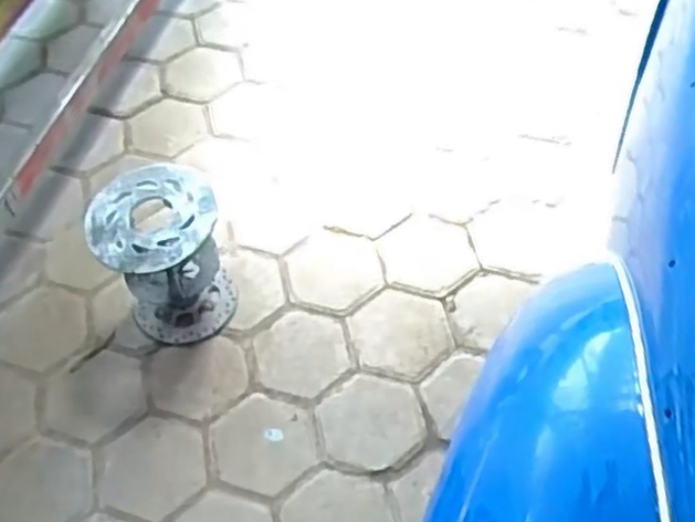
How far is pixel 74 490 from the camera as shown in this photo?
147.3 centimetres

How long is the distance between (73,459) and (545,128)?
1.287 m

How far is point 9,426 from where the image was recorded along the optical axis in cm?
149.1

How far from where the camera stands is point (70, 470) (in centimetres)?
148.3

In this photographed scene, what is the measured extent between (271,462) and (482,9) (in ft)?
4.276

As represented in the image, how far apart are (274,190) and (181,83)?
42.8cm

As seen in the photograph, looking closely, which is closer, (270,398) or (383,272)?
(270,398)

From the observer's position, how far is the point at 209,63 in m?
2.022

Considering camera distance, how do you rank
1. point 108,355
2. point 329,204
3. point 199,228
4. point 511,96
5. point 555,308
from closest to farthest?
1. point 555,308
2. point 199,228
3. point 108,355
4. point 329,204
5. point 511,96

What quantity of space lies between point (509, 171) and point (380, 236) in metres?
0.364

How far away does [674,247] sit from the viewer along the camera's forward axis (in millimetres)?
686

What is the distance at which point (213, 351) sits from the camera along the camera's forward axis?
1.580 meters

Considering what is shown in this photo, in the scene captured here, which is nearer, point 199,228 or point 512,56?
point 199,228

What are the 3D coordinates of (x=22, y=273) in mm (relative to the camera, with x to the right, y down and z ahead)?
(-667, 26, 1645)

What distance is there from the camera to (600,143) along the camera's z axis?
193.3 centimetres

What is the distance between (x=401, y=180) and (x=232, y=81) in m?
0.517

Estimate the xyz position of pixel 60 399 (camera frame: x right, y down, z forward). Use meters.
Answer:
(-0.548, 0.264, 1.528)

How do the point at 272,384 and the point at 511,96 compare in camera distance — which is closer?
the point at 272,384

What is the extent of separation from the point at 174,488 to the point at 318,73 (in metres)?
1.069

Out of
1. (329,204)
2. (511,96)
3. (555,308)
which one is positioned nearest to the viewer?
(555,308)

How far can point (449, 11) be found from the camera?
212.4 cm

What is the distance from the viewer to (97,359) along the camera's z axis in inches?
61.21

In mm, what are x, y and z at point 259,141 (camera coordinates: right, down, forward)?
(-203, -275, 1849)
